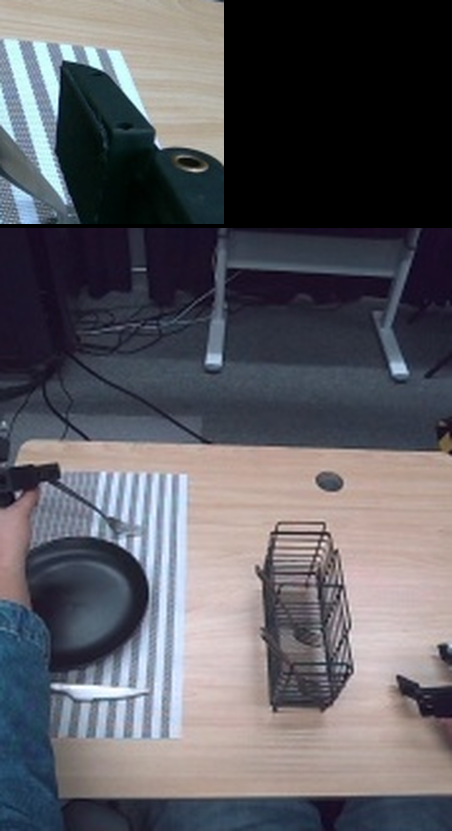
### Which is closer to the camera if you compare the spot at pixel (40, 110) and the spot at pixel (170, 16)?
the spot at pixel (40, 110)

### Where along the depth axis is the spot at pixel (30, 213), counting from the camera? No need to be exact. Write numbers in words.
twenty-three centimetres

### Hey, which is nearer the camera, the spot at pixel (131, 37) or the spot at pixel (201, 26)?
the spot at pixel (131, 37)

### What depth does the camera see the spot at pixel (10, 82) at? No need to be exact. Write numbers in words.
twenty-six centimetres

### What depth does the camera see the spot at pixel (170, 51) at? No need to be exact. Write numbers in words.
thirty-nine centimetres

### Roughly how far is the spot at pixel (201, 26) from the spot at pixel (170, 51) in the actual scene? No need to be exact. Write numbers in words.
seven centimetres

